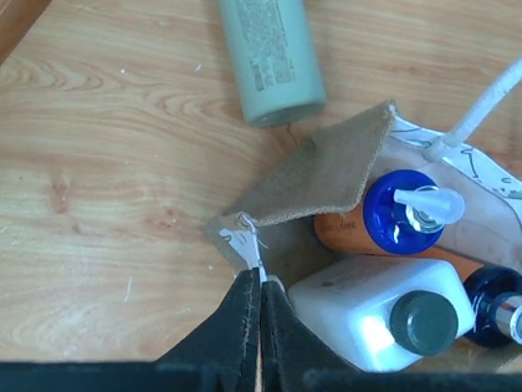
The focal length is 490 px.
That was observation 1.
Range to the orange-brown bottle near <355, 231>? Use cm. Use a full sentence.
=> The orange-brown bottle near <355, 231> sits 32.5 cm from the camera.
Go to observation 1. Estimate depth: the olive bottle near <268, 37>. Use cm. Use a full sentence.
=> The camera sees the olive bottle near <268, 37> at a depth of 37.7 cm.
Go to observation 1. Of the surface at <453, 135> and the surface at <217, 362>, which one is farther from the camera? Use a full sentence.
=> Of the surface at <217, 362> and the surface at <453, 135>, the more remote from the camera is the surface at <453, 135>.
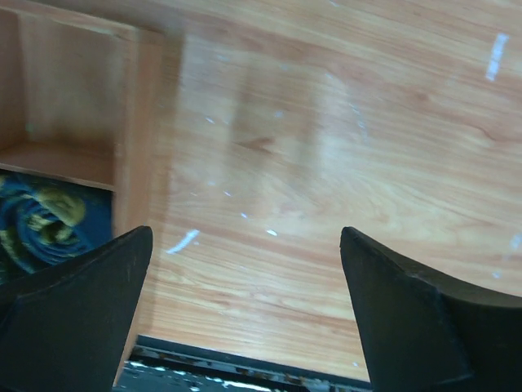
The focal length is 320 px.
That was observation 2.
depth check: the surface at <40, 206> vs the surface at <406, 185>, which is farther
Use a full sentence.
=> Of the surface at <40, 206> and the surface at <406, 185>, the camera is farther from the surface at <406, 185>.
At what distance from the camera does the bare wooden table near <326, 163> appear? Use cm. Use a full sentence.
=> Looking through the camera, the bare wooden table near <326, 163> is about 22.5 cm away.
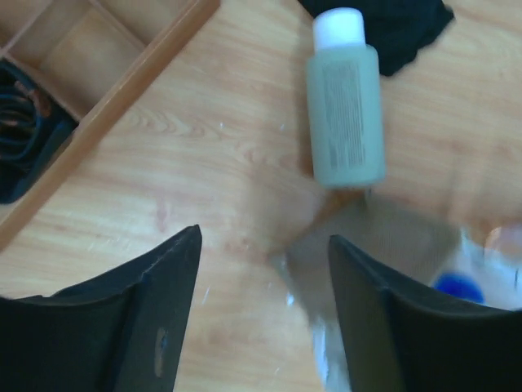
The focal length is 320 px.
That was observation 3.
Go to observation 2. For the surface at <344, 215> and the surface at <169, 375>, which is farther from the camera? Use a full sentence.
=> Of the surface at <344, 215> and the surface at <169, 375>, the more remote from the camera is the surface at <169, 375>.
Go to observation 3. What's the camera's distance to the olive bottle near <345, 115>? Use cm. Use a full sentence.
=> The depth of the olive bottle near <345, 115> is 28.2 cm.
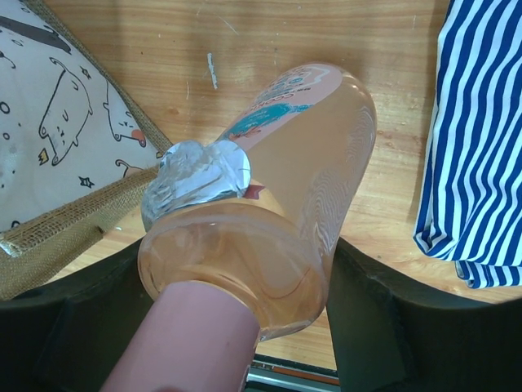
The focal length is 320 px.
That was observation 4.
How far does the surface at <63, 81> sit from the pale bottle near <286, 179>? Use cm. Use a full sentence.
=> Taking depth into account, the pale bottle near <286, 179> and the surface at <63, 81> are 16.4 cm apart.
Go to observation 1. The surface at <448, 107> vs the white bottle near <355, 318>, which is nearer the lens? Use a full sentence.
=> The surface at <448, 107> and the white bottle near <355, 318> differ in depth, and the closer of them is the white bottle near <355, 318>.
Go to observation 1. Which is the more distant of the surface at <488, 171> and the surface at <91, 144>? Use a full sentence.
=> Comparing the surface at <488, 171> with the surface at <91, 144>, the object at greater depth is the surface at <91, 144>.
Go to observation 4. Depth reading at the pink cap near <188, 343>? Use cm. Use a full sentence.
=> The depth of the pink cap near <188, 343> is 7.1 cm.
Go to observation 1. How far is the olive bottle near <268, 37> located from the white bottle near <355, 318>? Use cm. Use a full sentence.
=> In the real scene, the olive bottle near <268, 37> and the white bottle near <355, 318> are separated by 22.1 cm, point to point.
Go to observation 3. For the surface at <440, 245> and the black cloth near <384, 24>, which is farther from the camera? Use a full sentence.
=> Checking the surface at <440, 245> against the black cloth near <384, 24>, the farther from the camera turns out to be the black cloth near <384, 24>.
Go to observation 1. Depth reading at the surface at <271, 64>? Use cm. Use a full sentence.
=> The surface at <271, 64> has a depth from the camera of 37.6 cm.
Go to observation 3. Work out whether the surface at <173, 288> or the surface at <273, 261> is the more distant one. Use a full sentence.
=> Checking the surface at <173, 288> against the surface at <273, 261>, the farther from the camera turns out to be the surface at <273, 261>.
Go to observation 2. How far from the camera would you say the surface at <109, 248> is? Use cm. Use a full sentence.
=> Relative to the camera, the surface at <109, 248> sits at a depth of 11.5 cm.
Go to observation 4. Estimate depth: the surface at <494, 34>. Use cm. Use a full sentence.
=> The z-distance from the camera to the surface at <494, 34> is 17.8 cm.
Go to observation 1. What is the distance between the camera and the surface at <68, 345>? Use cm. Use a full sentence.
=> Looking through the camera, the surface at <68, 345> is about 39.3 cm away.
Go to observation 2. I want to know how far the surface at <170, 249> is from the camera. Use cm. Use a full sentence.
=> Along the camera's viewing axis, the surface at <170, 249> is 25.4 cm out.
